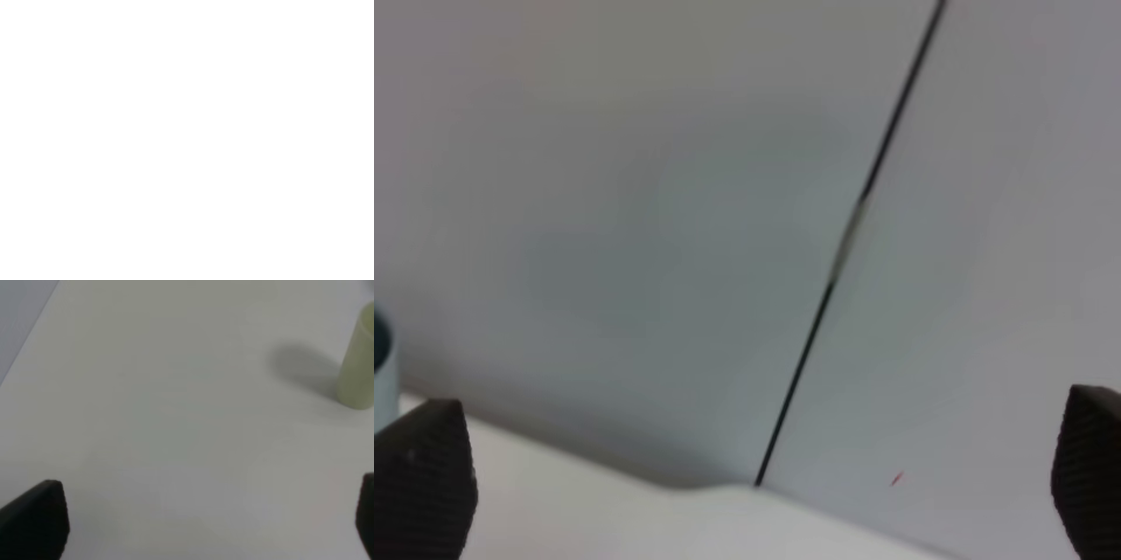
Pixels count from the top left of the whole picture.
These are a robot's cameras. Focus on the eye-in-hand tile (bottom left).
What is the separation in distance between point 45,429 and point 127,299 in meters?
0.234

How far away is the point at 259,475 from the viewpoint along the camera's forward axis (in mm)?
302

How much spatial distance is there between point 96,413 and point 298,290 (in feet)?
1.159

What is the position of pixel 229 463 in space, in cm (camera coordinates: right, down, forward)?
(4.7, 6.0, 31.0)

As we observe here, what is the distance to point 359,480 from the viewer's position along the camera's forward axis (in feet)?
0.978

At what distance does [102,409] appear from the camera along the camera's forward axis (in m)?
0.347

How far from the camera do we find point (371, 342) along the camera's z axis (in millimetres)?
263

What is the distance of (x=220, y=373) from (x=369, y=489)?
28.6 cm

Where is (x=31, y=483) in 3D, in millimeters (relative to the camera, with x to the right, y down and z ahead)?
(-162, 80, 305)

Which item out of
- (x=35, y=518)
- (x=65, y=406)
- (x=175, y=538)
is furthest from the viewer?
(x=65, y=406)

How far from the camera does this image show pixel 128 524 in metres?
0.280

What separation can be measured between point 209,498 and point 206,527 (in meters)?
0.027

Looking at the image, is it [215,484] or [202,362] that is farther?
[202,362]

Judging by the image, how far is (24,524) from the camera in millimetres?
79

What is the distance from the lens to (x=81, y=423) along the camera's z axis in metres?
0.338

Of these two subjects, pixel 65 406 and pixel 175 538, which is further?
pixel 65 406

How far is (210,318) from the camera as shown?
422 millimetres
